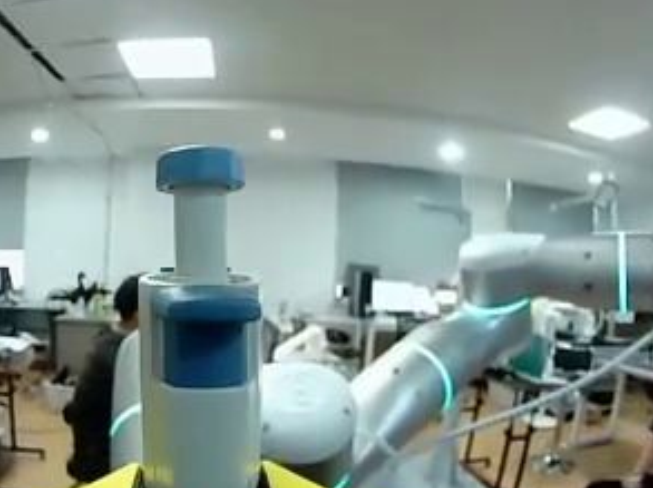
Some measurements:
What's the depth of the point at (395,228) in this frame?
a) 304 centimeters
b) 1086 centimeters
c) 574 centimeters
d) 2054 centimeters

c

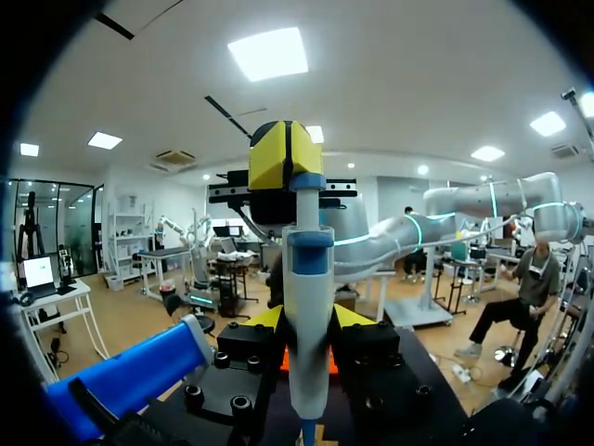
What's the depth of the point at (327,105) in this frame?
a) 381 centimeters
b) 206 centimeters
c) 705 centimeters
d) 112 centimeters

b

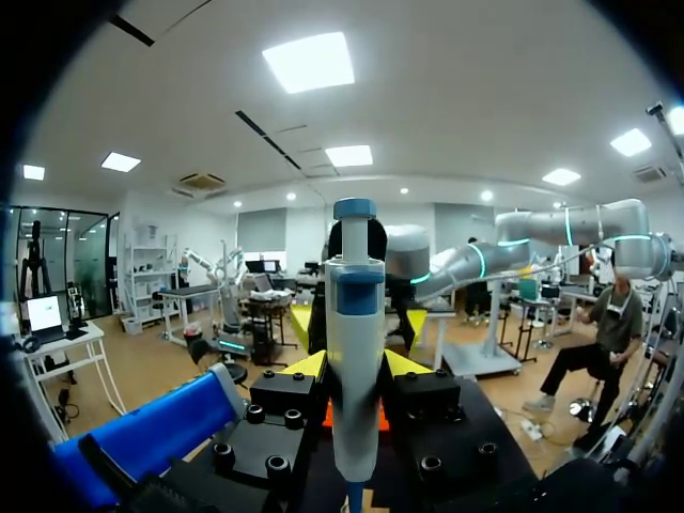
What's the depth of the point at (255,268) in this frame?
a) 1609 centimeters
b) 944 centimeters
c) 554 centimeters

c

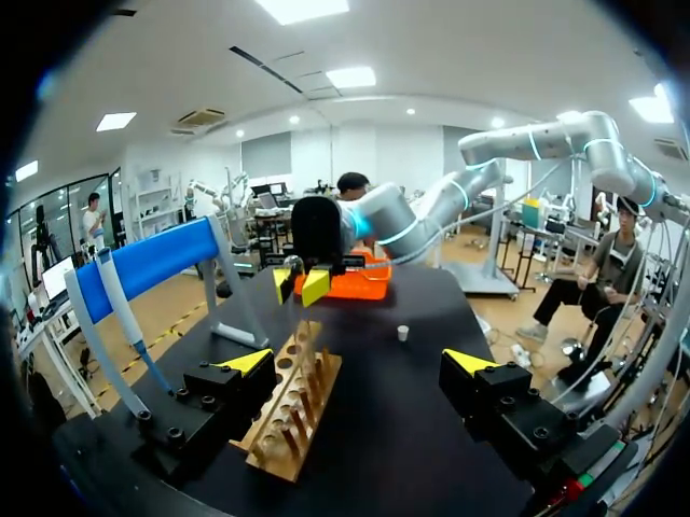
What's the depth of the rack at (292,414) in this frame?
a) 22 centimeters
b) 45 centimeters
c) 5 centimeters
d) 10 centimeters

a

